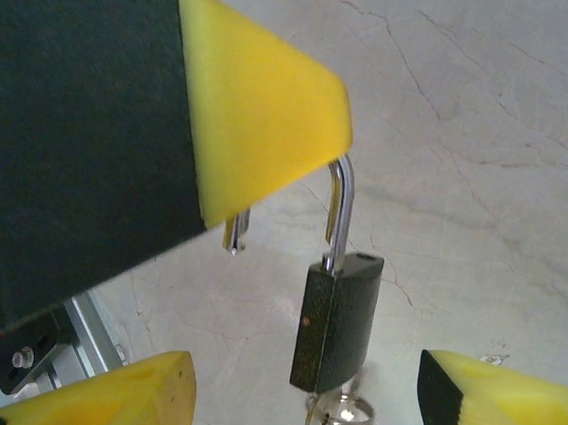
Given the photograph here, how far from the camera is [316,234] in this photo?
0.20 metres

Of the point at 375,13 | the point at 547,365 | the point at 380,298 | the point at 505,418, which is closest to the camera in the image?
the point at 505,418

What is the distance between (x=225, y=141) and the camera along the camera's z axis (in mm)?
62

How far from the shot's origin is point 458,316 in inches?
6.65

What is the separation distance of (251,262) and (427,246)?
0.09 meters

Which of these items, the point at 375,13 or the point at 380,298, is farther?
the point at 375,13

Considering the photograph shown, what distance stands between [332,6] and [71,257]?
0.21 meters

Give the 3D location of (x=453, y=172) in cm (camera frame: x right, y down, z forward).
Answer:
(7.4, -1.7, 17.8)

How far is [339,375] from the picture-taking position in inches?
4.15

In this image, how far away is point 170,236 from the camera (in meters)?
0.06

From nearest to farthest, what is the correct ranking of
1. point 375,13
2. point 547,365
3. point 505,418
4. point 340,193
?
1. point 505,418
2. point 340,193
3. point 547,365
4. point 375,13

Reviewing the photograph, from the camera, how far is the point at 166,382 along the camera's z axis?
7.7 cm

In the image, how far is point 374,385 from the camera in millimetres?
181

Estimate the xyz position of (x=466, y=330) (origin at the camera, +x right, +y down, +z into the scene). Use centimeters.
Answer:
(7.5, 4.9, 16.7)

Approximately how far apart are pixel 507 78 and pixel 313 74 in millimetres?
136

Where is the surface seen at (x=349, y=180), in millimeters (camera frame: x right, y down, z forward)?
(15, -7, 91)

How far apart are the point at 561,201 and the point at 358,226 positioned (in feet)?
0.27

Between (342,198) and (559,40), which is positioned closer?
(342,198)

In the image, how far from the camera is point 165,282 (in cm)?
24.3

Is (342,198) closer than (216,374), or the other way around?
(342,198)

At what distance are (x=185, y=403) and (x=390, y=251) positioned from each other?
0.402 feet

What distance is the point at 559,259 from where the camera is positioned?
0.15 metres

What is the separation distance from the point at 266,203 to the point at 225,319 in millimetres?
65
